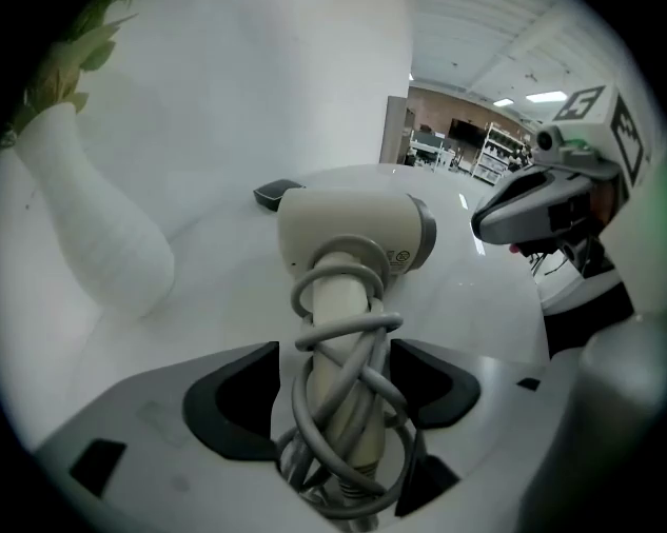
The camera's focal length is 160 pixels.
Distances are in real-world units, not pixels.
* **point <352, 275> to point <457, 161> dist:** 3916 millimetres
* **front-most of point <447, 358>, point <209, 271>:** point <447, 358>
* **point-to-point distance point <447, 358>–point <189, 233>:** 301 millimetres
